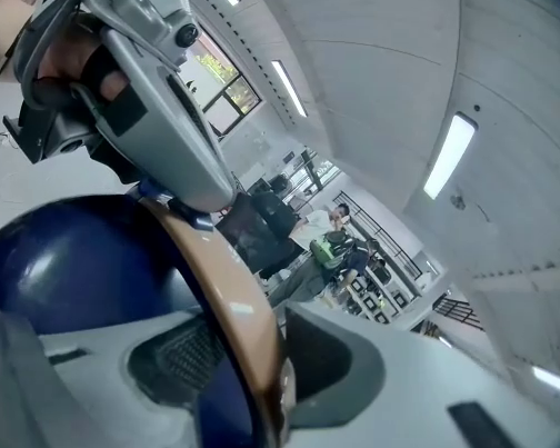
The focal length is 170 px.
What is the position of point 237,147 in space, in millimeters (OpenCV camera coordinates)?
(-1063, -1973, 3971)

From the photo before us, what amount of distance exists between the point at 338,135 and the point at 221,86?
2.76m

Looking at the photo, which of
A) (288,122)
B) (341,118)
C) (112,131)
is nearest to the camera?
(112,131)

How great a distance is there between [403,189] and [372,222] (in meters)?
4.82

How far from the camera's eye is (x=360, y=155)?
2.91 m

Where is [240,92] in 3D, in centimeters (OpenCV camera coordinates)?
(-85.9, -313.6, 331.6)

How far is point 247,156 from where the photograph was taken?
14.081 feet

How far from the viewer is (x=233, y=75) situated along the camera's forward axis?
114.81 inches

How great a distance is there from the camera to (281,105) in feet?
12.26

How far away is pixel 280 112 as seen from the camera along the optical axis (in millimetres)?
3900

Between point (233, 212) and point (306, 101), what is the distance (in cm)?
280.9

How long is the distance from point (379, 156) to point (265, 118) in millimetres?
2857

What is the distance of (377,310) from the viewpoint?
227.1 cm

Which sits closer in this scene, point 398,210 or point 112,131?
point 112,131

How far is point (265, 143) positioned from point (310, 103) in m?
1.96

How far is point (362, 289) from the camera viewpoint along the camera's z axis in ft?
8.22

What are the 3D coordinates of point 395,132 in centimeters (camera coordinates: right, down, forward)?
(148.3, -113.4, 179.8)

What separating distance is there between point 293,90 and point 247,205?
235.5 centimetres

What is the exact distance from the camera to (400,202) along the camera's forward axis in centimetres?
285.7

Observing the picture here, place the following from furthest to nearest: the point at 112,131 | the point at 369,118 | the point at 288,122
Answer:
1. the point at 288,122
2. the point at 369,118
3. the point at 112,131

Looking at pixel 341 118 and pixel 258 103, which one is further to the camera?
pixel 258 103

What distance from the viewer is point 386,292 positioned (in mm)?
2270

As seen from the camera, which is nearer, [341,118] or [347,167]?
[341,118]
